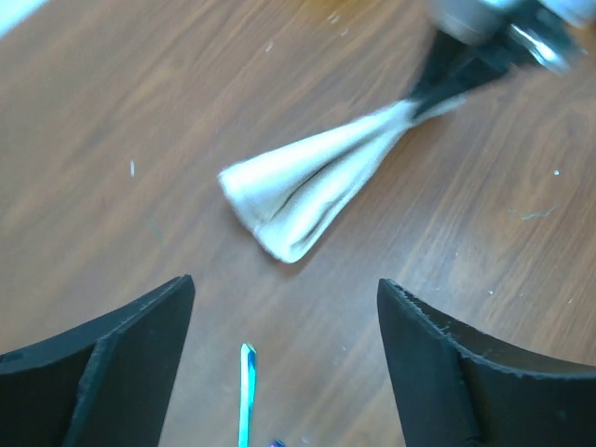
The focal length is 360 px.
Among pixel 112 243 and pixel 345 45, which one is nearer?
pixel 112 243

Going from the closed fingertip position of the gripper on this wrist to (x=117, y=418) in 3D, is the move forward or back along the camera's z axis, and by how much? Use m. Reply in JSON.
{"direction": "back", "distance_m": 0.061}

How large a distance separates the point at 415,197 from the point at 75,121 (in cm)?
33.9

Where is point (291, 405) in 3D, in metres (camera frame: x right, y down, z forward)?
(-0.010, 0.149, 0.301)

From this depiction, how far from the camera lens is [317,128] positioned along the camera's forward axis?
365 millimetres

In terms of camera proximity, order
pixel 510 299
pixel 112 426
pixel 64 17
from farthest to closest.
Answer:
pixel 64 17, pixel 510 299, pixel 112 426

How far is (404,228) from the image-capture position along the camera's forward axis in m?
0.347

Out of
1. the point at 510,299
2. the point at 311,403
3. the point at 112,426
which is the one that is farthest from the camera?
the point at 510,299

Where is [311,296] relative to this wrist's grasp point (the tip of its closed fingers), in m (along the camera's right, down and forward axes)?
(0.015, 0.038, 0.176)

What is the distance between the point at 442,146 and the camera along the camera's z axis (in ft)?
1.219

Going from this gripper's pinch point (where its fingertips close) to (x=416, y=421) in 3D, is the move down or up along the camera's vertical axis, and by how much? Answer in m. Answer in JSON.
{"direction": "down", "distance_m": 0.029}

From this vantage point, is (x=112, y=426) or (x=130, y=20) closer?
(x=112, y=426)

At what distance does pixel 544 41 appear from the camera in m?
0.183

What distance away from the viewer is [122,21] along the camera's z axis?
38.0cm

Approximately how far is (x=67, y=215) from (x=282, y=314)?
214 mm

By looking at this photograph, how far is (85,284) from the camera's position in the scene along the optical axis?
312mm

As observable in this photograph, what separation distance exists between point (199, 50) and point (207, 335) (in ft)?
0.943

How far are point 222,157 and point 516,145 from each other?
1.000 ft

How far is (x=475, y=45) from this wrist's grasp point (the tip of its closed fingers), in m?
0.172

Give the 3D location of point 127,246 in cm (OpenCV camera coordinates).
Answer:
(-15.8, 1.8, 32.3)

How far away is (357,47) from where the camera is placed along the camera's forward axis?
1.290 ft

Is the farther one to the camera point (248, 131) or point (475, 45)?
point (248, 131)

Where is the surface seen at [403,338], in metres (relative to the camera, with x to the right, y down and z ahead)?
(0.030, 0.034, 0.110)

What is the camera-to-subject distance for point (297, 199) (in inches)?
11.82

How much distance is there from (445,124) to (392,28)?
0.418 ft

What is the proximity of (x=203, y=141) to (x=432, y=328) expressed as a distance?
312 mm

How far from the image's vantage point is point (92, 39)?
37.3cm
